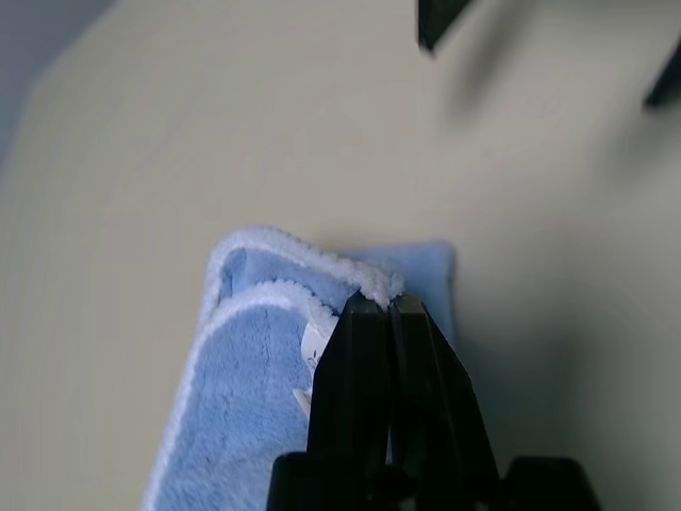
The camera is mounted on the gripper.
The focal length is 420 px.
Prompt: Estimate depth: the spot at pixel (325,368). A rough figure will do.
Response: 9 cm

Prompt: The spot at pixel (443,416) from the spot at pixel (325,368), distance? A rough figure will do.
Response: 3 cm

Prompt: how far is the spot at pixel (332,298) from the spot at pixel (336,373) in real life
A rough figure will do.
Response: 4 cm

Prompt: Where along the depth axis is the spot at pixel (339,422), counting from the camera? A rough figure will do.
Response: 7 cm

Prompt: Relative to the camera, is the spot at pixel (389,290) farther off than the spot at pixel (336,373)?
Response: yes

